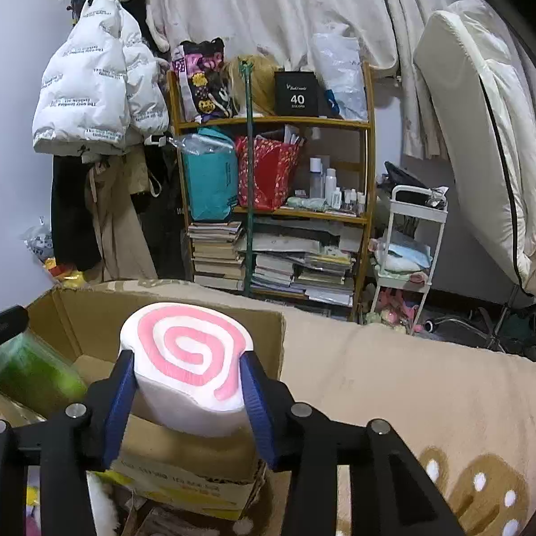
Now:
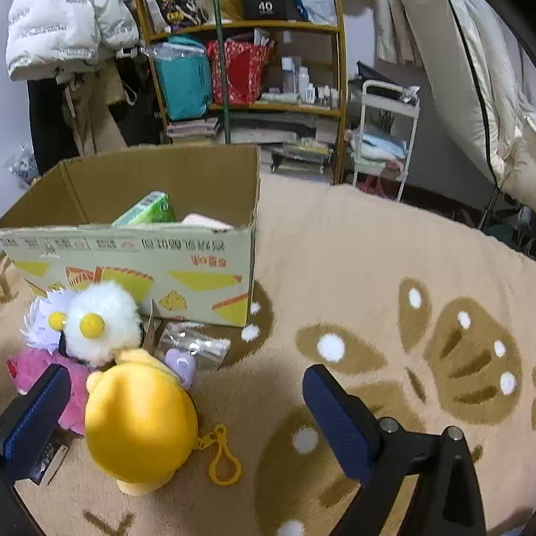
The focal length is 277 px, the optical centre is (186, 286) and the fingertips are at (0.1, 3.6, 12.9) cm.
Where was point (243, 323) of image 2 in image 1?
[237, 517]
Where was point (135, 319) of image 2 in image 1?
[112, 524]
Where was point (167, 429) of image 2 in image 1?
out of view
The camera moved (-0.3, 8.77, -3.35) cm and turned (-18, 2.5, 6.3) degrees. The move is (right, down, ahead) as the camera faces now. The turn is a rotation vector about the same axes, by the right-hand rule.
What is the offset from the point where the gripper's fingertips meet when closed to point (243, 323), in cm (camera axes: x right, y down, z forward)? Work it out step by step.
Match in image 1: (237, 517)
Lens distortion: too large to triangulate
Estimated depth ≈ 24.0 cm
Right of the camera = (x - centre x) · depth / focal length = (243 - 186) · 24.0 / 277 = 4.9 cm
Down from the camera = (y - centre y) · depth / focal length = (323 - 286) · 24.0 / 277 = 3.2 cm
From the fingertips = (right, down, depth) - fingertips = (4.9, 3.2, 24.0) - (0.1, 3.6, 12.9) = (4.8, -0.4, 11.1) cm
Between the fingers? no
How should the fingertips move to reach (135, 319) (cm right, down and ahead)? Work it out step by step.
Match in image 1: (112, 524)
Lens distortion: too large to triangulate
Estimated depth ≈ 19.4 cm
Right of the camera = (x - centre x) · depth / focal length = (135 - 186) · 19.4 / 277 = -3.6 cm
Down from the camera = (y - centre y) · depth / focal length = (319 - 286) · 19.4 / 277 = 2.3 cm
From the fingertips = (right, down, depth) - fingertips = (-3.6, 2.3, 19.4) - (0.1, 3.6, 12.9) = (-3.7, -1.3, 6.5) cm
Between the fingers? no
